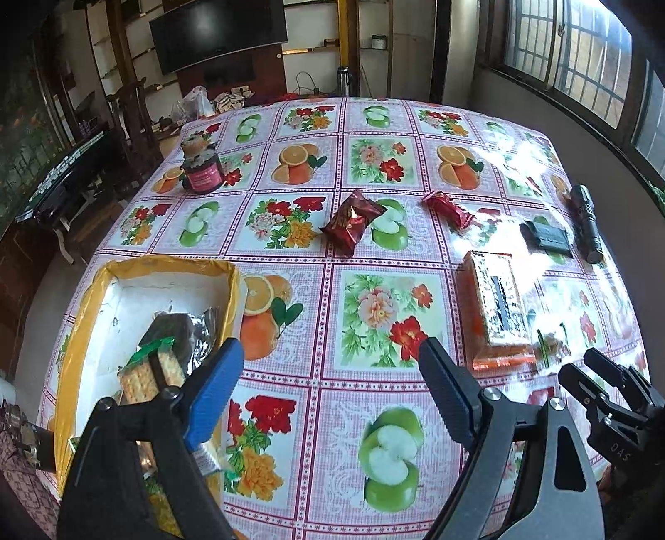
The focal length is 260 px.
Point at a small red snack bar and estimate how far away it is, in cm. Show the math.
Position in the image: (356, 212)
Endpoints: (336, 211), (363, 231)
Size in the image = √((363 − 336)² + (231 − 211)²) = 34 px
True size ≈ 3.4 cm
Distance = focal length × true size / size in the image = 260 × 3.4 / 34 = 26.0 cm
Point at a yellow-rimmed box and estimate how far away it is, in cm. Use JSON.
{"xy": [123, 298], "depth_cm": 23.0}
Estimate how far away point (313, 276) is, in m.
0.245
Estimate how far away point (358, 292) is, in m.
0.231
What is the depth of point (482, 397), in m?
0.064
